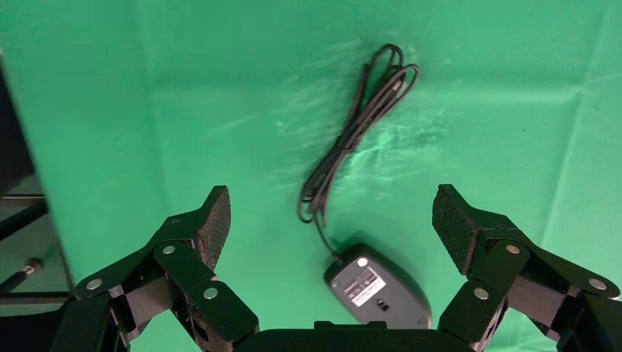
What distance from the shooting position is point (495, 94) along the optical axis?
0.846 ft

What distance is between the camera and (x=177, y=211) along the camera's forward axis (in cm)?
27.2

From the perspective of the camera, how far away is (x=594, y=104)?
265 millimetres

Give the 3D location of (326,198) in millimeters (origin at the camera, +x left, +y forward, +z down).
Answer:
(-11, 268, 16)

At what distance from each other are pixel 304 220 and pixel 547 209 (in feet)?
0.738

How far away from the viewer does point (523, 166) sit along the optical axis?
279mm

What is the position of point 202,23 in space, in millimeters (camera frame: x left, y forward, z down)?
(80, 230, -113)

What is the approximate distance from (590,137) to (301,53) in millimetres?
258

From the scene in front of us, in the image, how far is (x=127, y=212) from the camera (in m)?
0.269

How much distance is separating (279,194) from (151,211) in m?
0.110

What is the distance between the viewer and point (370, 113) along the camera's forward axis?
24.5 cm

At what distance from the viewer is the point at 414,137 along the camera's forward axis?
26.4 cm

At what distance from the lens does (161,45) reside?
23.2 centimetres

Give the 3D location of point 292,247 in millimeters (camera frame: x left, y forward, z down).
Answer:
(19, 289, 61)

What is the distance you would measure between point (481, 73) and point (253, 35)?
0.180 meters

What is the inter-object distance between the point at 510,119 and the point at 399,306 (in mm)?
190

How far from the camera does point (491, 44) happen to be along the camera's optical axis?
0.806 ft

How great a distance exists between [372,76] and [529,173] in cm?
16.8
